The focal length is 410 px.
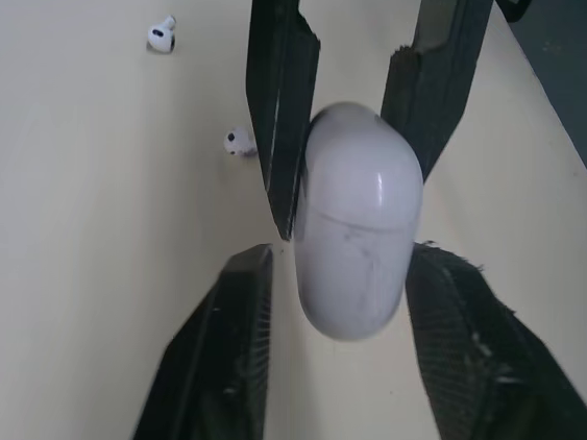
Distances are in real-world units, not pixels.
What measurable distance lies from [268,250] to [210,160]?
0.488 feet

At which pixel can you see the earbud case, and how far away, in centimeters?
(360,233), 6.7 centimeters

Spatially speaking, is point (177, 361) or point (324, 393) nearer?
point (177, 361)

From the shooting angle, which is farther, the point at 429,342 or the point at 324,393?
the point at 324,393

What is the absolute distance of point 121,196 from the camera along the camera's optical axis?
0.676 feet

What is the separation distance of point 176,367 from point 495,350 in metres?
0.049

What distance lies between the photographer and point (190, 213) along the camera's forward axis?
0.203 metres

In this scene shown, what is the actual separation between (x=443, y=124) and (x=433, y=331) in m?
0.046

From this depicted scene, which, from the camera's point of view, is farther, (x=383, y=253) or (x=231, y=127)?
(x=231, y=127)

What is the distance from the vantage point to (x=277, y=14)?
0.085 metres

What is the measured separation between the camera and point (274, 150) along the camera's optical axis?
90 millimetres

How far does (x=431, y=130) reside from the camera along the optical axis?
0.295ft

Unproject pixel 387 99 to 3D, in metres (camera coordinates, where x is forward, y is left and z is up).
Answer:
(0.099, -0.023, 0.029)

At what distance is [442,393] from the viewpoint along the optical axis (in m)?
0.071

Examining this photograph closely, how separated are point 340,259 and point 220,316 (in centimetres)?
2.2

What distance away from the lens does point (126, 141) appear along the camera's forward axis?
22.3cm

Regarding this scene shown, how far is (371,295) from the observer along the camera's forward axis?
71mm

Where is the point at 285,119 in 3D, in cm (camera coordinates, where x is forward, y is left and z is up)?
(9.1, 0.2, 2.2)
